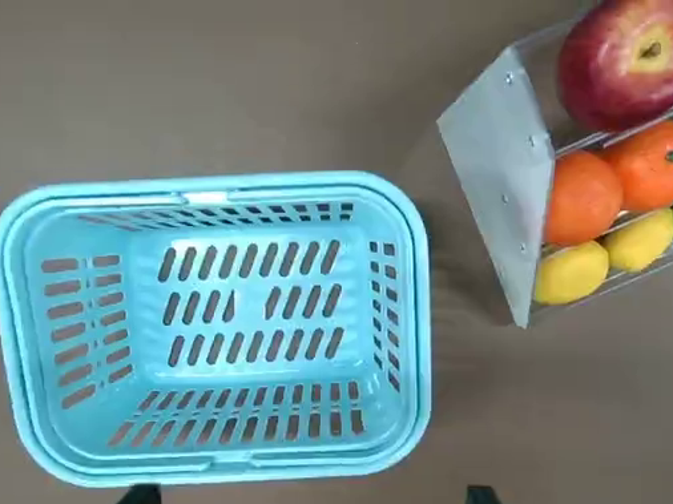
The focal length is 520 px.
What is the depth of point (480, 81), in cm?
39.0
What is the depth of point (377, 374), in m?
0.527
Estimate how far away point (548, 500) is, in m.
0.612
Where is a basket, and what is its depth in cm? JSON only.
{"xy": [209, 334], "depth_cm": 56.8}
